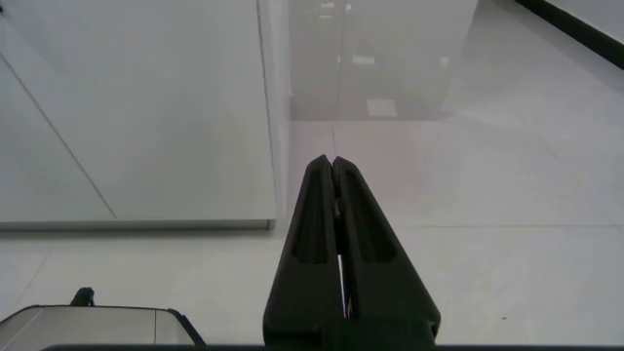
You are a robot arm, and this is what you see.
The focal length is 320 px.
Q: If you measured from the camera, would the point at (560, 94) or the point at (549, 30) be closer?
A: The point at (560, 94).
Q: Please give distance of the point at (575, 330) from the point at (530, 254).
A: 0.180 metres.
Q: In terms of distance from the camera, does the point at (583, 49) exceed the point at (50, 209)? True or false?
A: True.
Q: Give the range difference of the point at (530, 254) relative to the point at (67, 138).
A: 0.217 metres.
Q: Judging from the image, how far is the point at (67, 138) from the point at (50, 209)?
A: 0.260 metres.
Q: I need to know: is the point at (575, 330) over 1.1 metres from the camera? True or false?
A: False.
Q: Give the 3D distance separating the point at (560, 94) and the point at (583, 49).
A: 0.502 metres.
